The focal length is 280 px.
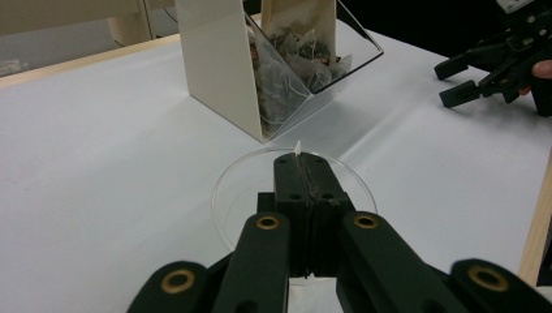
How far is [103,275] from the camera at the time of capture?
18.2 cm

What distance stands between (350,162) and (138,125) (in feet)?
0.73

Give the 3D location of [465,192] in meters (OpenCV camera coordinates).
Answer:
(0.178, 0.033, 0.264)

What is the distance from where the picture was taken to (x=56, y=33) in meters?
1.96

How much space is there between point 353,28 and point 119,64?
1.023 ft

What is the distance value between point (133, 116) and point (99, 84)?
8.9 centimetres

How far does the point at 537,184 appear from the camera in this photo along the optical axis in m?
0.28

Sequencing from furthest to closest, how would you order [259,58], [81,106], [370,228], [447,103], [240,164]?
[447,103] > [81,106] > [240,164] > [259,58] > [370,228]

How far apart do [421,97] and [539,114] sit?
15.5 cm

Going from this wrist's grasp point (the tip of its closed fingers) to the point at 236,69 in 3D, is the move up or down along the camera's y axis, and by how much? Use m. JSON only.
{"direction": "up", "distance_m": 0.087}

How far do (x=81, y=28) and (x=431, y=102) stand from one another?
2.51m

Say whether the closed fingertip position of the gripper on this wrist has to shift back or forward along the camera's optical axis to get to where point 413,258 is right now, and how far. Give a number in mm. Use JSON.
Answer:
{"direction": "back", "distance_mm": 55}

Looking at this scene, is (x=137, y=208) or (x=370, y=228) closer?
(x=370, y=228)

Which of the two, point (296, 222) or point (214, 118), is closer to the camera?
point (296, 222)

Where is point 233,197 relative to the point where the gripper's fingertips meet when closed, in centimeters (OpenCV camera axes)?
(-4.5, 2.7, 12.3)

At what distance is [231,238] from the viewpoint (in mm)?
209

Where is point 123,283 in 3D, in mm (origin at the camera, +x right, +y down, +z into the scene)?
(-99, 82, 180)

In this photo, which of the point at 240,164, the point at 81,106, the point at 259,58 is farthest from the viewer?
the point at 81,106

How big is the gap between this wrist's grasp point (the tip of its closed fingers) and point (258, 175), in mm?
147

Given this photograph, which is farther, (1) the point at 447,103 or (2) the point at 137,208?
(1) the point at 447,103

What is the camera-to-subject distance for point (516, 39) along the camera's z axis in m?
0.33

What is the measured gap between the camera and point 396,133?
1.056 ft

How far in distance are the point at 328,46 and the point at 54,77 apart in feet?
1.12

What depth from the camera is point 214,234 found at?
0.21 metres

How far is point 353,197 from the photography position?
0.25 meters

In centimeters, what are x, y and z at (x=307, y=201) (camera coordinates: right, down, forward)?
(0.9, 1.3, 8.1)

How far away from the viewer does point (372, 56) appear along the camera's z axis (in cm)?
29.1
